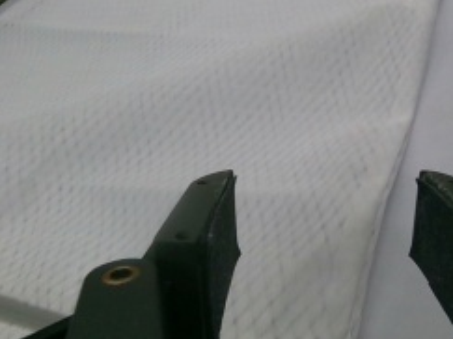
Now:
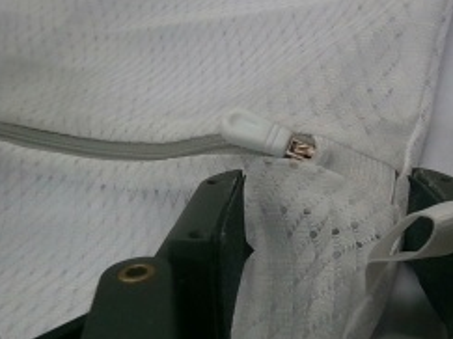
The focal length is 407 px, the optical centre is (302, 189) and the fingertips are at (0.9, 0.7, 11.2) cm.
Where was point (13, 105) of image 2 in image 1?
out of view
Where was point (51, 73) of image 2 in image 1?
[13, 223]
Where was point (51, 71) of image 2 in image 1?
[13, 221]
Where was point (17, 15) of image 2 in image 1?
out of view
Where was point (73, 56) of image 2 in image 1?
[36, 207]
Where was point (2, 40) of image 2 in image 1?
out of view
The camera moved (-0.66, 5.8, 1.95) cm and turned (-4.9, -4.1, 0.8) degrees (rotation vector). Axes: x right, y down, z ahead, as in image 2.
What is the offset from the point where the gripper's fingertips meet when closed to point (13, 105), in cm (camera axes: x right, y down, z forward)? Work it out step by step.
Same point in image 1: out of view, so can't triangulate
Depth ≈ 19.0 cm
Right of the camera ≈ -13.7 cm
Down from the camera ≈ -4.0 cm
From the fingertips = (right, down, depth) − fingertips = (-13.7, -4.0, 19.0) − (0.9, 0.7, 11.2) = (-14.6, -4.7, 7.8) cm
Between the fingers? no
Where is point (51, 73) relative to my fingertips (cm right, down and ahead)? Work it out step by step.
Same point in image 1: (13, 223)
Lens distortion: small
Corrected for the turn = (13, 223) rotated by (4.9, 4.1, -0.8) degrees = (56, 191)
Disparity in y = 191 − 73 = 118 px
Pixels from centre = 191 − 189 = 2 px
Depth = (focal length × move down − pixels from centre × move ahead) ÷ disparity = (407 × 5.8 − 2 × 1.95) ÷ 118 = (2360.6 − 3.9) ÷ 118 = 2356.7 ÷ 118 = 20.0 cm
Right of the camera ≈ -12.5 cm
Down from the camera ≈ -5.8 cm
From the fingertips = (right, down, depth) − fingertips = (-12.5, -5.8, 20.0) − (0.9, 0.7, 11.2) = (-13.4, -6.5, 8.8) cm
Between the fingers? no
